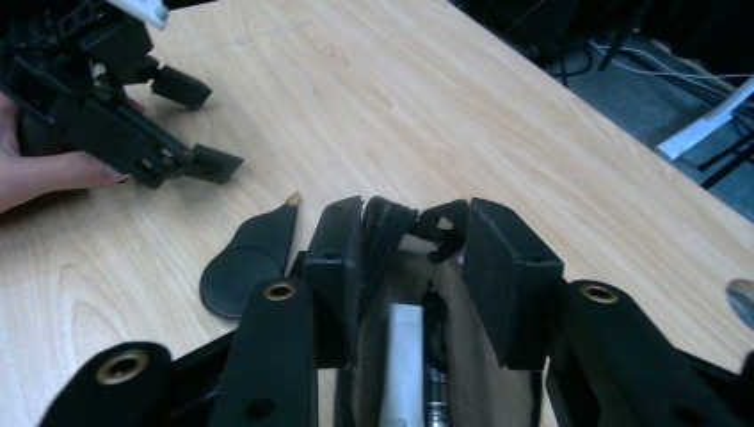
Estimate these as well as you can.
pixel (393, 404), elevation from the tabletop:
0.019 m.
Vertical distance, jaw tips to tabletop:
0.145 m.
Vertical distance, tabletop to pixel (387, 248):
0.073 m.
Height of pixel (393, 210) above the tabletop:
0.064 m.
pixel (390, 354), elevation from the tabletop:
0.019 m.
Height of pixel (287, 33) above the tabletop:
0.000 m.
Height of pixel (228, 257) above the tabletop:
0.016 m.
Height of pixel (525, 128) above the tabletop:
0.000 m.
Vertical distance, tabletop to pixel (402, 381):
0.021 m.
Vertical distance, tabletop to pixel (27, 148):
0.047 m.
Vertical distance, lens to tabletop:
0.239 m.
